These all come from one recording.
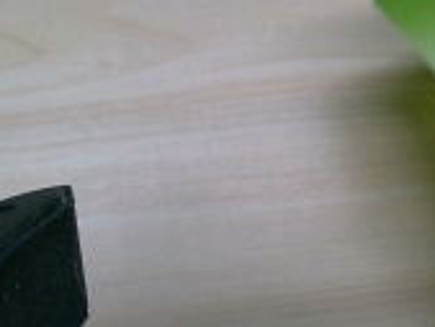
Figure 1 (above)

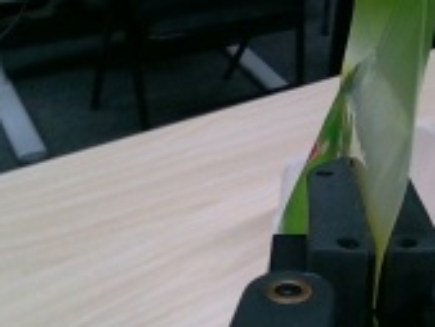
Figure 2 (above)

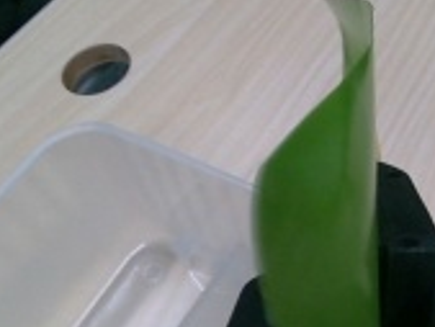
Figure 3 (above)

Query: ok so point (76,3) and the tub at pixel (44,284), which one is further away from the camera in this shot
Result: point (76,3)
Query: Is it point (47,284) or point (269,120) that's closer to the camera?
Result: point (47,284)
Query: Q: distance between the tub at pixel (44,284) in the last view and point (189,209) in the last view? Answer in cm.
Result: about 7.9 cm
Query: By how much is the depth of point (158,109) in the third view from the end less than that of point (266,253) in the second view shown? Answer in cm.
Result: 26.5 cm
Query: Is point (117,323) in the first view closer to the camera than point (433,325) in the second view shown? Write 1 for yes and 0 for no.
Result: 0
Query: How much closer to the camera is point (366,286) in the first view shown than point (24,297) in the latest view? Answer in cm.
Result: 13.3 cm
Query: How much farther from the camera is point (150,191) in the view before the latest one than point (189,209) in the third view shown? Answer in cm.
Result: 21.3 cm
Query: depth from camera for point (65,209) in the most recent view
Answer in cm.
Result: about 27.7 cm
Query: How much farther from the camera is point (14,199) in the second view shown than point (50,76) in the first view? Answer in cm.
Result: 30.8 cm
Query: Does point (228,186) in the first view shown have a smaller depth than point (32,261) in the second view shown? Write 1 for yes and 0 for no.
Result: 1
